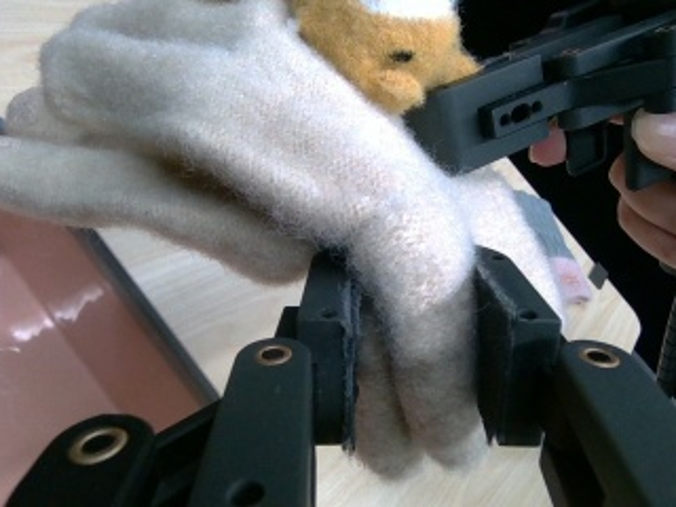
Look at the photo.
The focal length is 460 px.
| the surface at (108, 347) depth value | 21.4 centimetres |
| camera range to the surface at (554, 396) | 6.9 centimetres |
| lens-to-surface at (588, 320) distance | 49.4 centimetres |
| farther-by the surface at (336, 134) vs the surface at (472, 345) | 2.5 centimetres |
| straight-line distance the surface at (269, 330) to the surface at (222, 83) | 21.5 centimetres |
